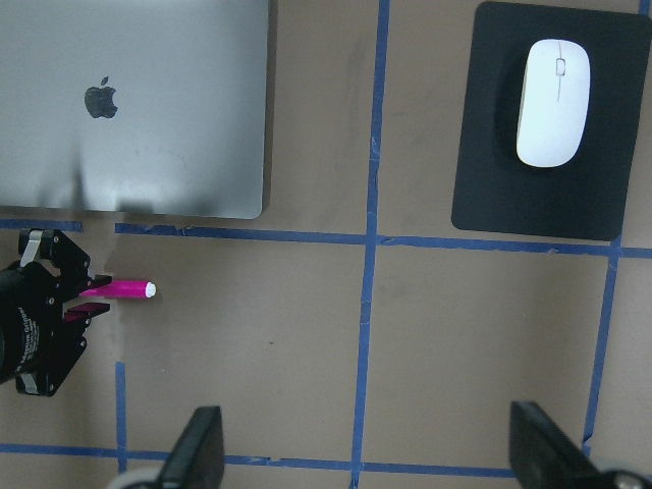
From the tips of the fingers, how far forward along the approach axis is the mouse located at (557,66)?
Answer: About 27.8 cm, forward only.
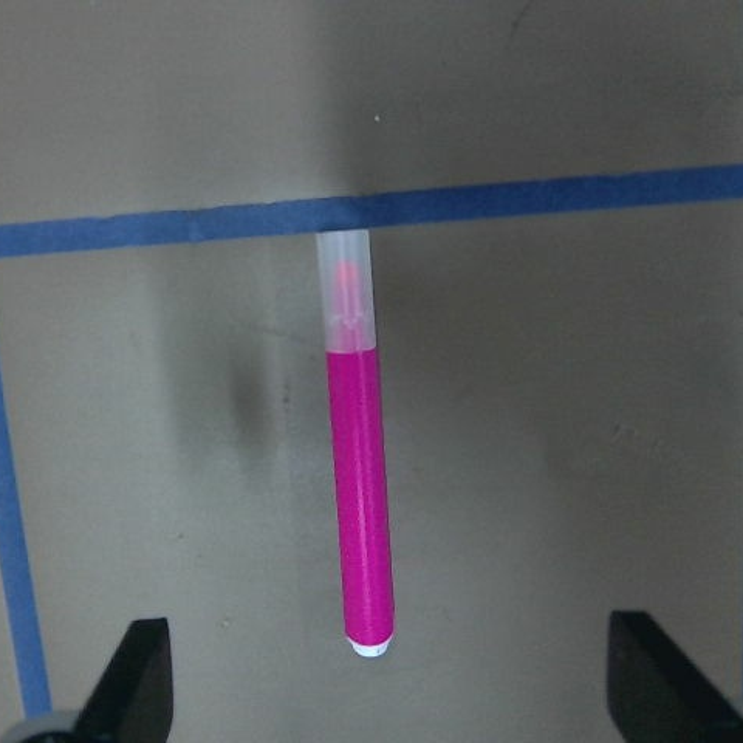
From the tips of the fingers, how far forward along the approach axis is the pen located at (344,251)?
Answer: About 6.2 cm, forward only.
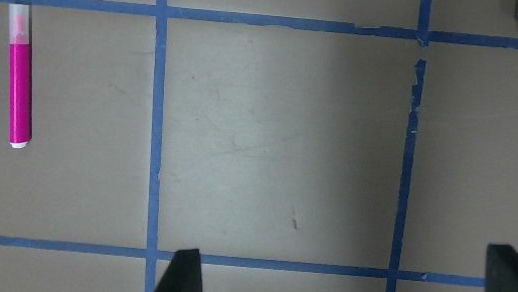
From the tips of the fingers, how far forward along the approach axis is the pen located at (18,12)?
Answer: About 27.0 cm, forward only.
